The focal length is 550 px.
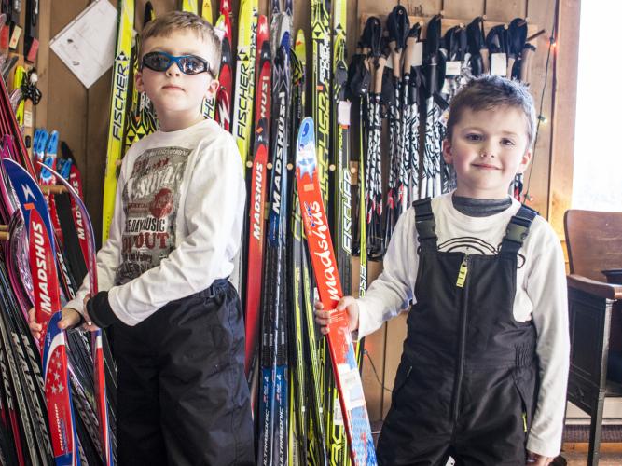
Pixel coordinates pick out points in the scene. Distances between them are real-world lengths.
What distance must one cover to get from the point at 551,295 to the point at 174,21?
1.06 metres

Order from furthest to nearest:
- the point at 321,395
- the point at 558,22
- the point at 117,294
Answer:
the point at 558,22 → the point at 321,395 → the point at 117,294

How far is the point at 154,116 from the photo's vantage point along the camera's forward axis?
2.25 m

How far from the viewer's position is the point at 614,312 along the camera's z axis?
2409 mm

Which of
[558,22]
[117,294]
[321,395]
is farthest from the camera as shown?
[558,22]

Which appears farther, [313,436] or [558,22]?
[558,22]

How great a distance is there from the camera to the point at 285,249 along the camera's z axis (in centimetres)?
228

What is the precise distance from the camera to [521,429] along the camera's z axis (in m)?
1.18

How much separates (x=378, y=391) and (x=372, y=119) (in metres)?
1.25

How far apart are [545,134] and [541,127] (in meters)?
0.04

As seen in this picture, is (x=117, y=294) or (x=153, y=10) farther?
(x=153, y=10)

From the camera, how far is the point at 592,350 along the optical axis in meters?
2.09

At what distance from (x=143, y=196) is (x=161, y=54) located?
331mm

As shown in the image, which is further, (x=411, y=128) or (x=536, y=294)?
(x=411, y=128)

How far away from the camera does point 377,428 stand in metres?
2.51

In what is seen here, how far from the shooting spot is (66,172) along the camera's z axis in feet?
7.24

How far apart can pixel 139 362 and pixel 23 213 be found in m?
0.45

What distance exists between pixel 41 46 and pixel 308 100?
117 cm

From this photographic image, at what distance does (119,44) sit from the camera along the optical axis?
2.28m

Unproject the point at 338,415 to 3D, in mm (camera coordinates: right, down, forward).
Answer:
(106, 722, 2168)

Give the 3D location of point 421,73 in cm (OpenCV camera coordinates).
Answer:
(49, -71, 244)

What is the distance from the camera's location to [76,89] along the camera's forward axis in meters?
2.36

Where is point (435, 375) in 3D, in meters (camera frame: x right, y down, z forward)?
(0.27, 0.31, 1.19)
